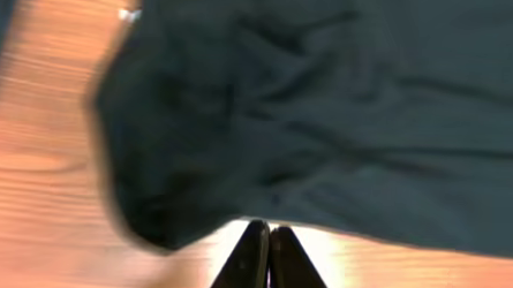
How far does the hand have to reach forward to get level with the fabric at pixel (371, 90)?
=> Roughly 23.3 cm
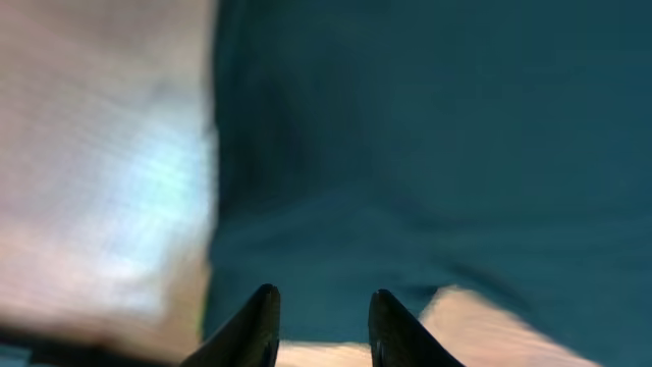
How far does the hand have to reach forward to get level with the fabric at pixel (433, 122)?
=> Roughly 11.3 cm
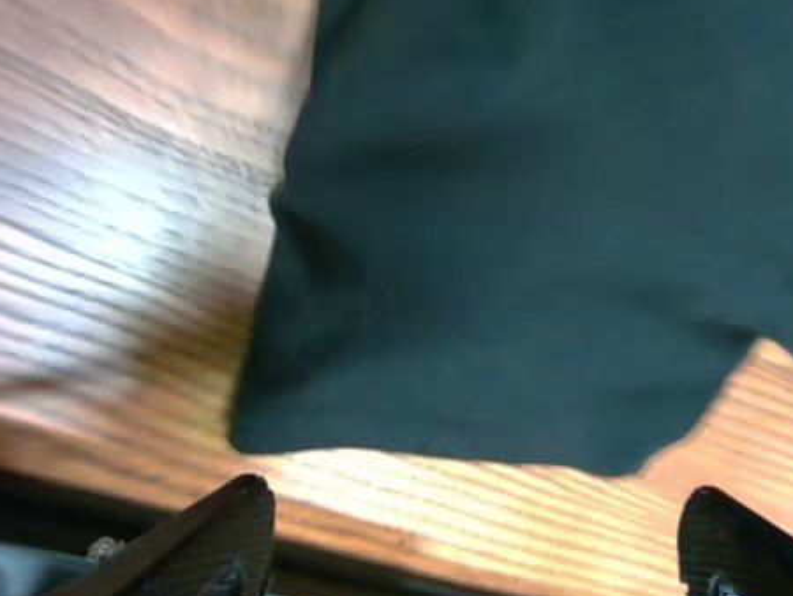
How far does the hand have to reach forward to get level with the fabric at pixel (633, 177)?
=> Roughly 10.3 cm
